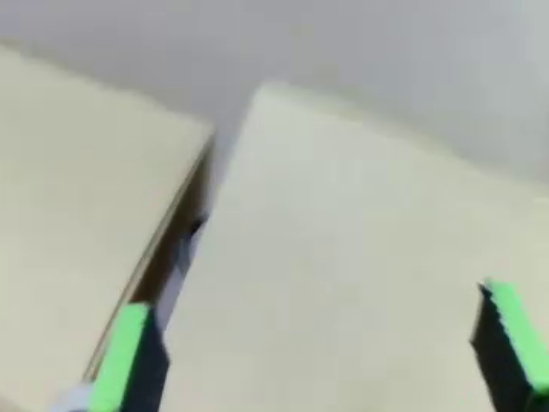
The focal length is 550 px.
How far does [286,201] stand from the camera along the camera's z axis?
0.262 m

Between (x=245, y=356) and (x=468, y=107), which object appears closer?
(x=245, y=356)

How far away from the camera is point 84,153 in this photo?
10.69 inches

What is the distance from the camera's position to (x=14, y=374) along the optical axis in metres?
0.215

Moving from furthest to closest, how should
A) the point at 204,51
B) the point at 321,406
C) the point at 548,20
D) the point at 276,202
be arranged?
the point at 548,20 → the point at 204,51 → the point at 276,202 → the point at 321,406

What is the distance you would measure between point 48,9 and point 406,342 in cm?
39.7

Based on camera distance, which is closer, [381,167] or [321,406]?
[321,406]

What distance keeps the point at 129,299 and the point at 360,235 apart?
11.1cm

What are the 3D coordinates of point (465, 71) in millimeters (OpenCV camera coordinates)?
(181, -126, 493)

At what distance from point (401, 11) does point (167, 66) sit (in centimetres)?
24.5

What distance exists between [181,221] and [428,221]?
0.128 m

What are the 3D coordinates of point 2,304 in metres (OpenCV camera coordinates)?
(-0.123, 0.046, 0.228)

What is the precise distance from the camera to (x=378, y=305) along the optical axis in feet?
0.815

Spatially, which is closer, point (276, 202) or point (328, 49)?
point (276, 202)

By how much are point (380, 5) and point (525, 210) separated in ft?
1.034

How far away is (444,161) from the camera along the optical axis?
280 mm

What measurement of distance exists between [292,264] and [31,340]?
12.3 cm

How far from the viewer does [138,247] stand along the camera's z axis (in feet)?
0.828

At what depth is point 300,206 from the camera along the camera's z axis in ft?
0.860

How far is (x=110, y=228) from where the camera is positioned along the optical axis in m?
0.254

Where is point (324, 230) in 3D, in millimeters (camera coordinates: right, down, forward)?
(24, 12, 259)

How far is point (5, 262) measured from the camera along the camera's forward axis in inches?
9.31

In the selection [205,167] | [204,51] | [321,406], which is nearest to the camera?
[321,406]
